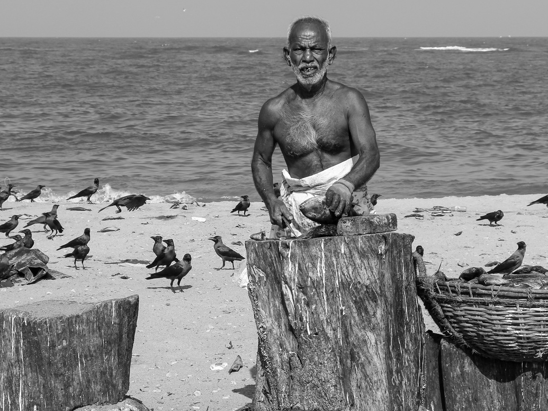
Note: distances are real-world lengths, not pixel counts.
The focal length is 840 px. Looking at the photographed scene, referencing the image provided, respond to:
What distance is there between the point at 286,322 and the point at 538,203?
941 cm

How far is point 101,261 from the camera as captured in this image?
9.49 meters

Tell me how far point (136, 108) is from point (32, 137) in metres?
6.53

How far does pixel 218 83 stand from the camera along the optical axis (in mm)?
37591

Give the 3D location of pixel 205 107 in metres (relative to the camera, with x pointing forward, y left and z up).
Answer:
(28.32, 2.30, 3.31)

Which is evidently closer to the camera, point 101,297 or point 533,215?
point 101,297

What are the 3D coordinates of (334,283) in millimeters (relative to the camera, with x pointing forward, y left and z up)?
(3855, -280, -360)

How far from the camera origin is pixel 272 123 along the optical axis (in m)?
4.75

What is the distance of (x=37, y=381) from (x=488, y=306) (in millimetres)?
2269

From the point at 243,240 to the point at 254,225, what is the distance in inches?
36.2

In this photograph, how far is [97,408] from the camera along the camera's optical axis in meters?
4.37

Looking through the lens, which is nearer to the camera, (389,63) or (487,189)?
(487,189)

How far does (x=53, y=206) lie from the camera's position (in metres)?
12.3

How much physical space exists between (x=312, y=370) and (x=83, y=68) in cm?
4636

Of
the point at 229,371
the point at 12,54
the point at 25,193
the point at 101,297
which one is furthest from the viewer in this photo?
the point at 12,54

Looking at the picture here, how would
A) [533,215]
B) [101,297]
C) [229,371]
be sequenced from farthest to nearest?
[533,215], [101,297], [229,371]

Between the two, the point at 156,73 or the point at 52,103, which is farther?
the point at 156,73

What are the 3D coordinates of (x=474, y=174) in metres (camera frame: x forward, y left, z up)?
(16.67, -3.98, 0.62)

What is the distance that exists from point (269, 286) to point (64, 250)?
6.71 meters

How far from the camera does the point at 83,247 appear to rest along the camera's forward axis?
899 cm

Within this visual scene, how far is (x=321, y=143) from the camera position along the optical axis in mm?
4607

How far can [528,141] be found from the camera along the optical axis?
20.8 m

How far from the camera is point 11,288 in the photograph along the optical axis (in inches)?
316
